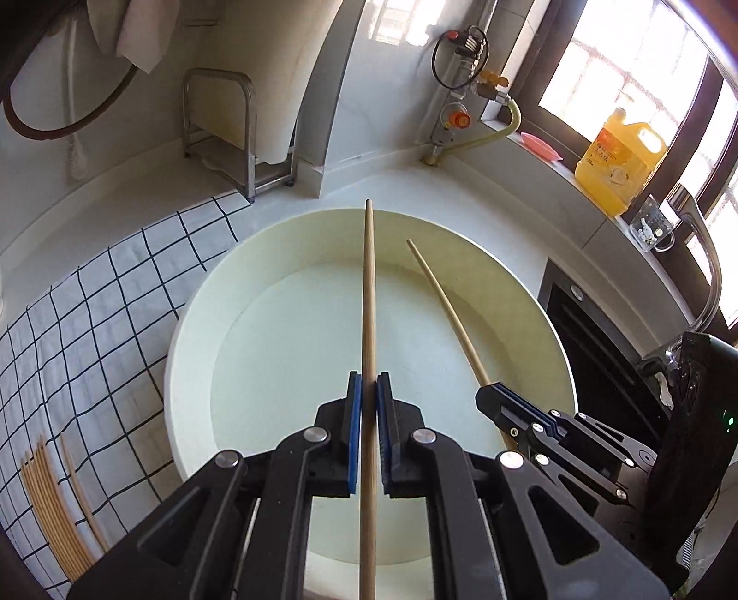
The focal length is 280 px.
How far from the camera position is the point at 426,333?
0.245 meters

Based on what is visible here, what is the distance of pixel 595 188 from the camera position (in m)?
0.385

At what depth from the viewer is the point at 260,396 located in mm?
178

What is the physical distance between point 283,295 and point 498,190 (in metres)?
0.482

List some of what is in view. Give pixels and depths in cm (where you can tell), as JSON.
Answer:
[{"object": "cream basin", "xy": [193, 323], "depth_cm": 14.6}, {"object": "checked cloth", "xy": [115, 286]}, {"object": "wooden chopstick", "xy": [370, 286], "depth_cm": 16.2}]

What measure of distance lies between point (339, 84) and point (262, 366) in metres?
0.309

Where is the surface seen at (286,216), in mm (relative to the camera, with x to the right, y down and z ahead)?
(-101, -116, 327)

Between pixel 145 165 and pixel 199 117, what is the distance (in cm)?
12.4

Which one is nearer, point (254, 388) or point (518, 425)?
point (518, 425)

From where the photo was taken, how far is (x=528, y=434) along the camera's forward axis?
0.113 meters

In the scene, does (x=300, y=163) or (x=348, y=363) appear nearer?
(x=348, y=363)

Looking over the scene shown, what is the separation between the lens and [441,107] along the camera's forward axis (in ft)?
1.470

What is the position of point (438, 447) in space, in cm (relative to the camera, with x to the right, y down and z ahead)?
(1.9, 3.8, 6.9)

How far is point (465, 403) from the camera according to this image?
214mm

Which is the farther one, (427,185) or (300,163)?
(427,185)

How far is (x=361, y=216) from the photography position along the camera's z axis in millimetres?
236

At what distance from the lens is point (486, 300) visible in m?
0.265

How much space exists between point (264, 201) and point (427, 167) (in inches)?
13.78
